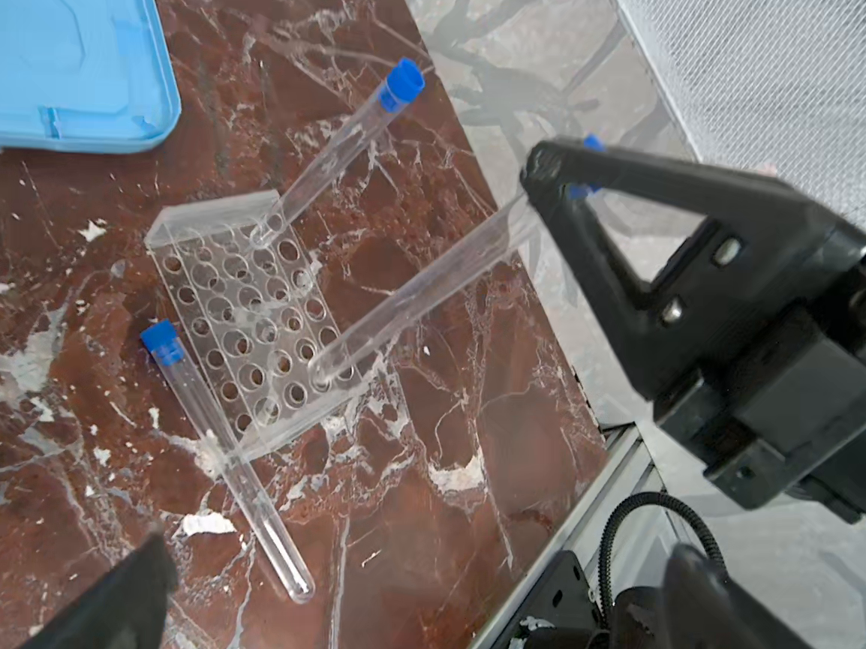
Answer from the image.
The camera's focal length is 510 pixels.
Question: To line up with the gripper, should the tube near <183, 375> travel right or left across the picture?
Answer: right

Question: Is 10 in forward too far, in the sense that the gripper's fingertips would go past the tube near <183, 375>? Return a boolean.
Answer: True

